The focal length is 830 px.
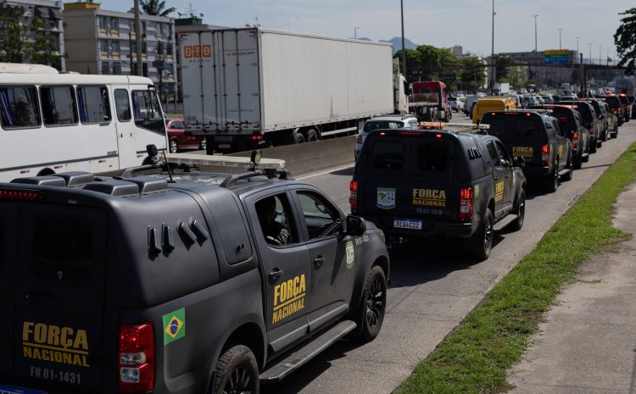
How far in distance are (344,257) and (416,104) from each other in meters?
45.1

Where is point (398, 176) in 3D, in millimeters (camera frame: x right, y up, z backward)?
(1155, 293, -11977)

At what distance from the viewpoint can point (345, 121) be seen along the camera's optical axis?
36.2 m

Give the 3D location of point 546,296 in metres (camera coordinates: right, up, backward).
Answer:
(2.57, -1.13, -9.34)

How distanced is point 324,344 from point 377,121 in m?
19.0

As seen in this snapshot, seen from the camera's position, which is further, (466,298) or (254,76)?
(254,76)

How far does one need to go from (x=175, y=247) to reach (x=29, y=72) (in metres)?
14.9

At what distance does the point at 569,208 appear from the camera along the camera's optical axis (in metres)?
17.6

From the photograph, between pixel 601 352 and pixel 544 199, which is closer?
pixel 601 352

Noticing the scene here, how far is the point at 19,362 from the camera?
4957 mm

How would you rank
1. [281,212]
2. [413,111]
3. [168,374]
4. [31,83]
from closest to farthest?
[168,374]
[281,212]
[31,83]
[413,111]

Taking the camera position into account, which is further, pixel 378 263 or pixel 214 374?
pixel 378 263

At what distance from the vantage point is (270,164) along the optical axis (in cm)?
730

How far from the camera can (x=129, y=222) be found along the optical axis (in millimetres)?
4734

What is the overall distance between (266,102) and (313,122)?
4.35 metres

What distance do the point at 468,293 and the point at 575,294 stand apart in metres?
1.42

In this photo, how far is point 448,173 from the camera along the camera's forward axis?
1169 centimetres

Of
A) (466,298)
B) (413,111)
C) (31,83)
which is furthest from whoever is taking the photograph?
(413,111)

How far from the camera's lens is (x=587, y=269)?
35.6 ft

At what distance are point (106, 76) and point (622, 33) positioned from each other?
1366 inches

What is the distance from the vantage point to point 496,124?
771 inches

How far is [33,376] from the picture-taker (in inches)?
195

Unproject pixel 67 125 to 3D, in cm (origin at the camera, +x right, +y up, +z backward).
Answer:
(-574, 163, -1902)
